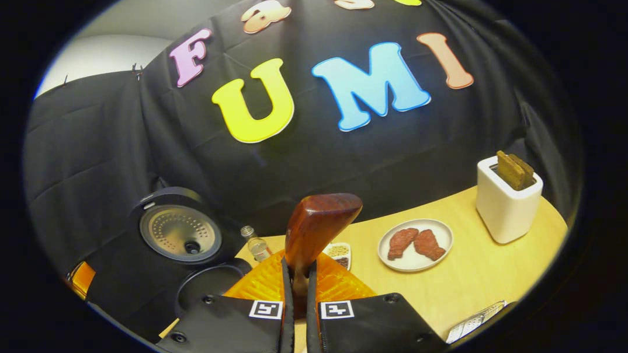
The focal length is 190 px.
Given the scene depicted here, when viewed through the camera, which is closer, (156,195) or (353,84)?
(156,195)

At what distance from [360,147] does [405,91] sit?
0.311 meters

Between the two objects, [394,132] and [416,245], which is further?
[394,132]

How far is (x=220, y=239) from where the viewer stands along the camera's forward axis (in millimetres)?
363

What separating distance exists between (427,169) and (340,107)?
44.3 centimetres

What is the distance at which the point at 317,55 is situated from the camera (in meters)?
0.578

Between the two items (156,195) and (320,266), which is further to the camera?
(156,195)

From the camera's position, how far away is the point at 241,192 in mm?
791

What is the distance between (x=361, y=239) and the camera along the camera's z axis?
1.873ft

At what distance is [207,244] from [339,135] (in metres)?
0.584

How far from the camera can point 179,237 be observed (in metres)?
0.332

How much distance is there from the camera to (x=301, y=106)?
0.653 metres

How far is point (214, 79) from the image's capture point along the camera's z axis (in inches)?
25.70

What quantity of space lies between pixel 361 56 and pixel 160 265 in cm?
140.1

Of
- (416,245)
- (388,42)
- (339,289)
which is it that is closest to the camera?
(339,289)

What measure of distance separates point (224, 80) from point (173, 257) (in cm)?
78.7

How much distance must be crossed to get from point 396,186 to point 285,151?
0.468 meters

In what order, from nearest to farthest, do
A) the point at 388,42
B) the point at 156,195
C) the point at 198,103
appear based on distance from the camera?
1. the point at 156,195
2. the point at 388,42
3. the point at 198,103

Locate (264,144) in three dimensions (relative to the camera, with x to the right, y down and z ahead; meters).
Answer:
(-0.193, -0.144, 0.713)

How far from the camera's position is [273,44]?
0.579 m

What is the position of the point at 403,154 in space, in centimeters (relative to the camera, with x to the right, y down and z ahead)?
(34.5, -9.1, 65.7)

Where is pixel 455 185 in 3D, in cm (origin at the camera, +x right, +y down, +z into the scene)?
(63.5, 5.3, 65.8)

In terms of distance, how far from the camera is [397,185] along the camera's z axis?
0.696 metres
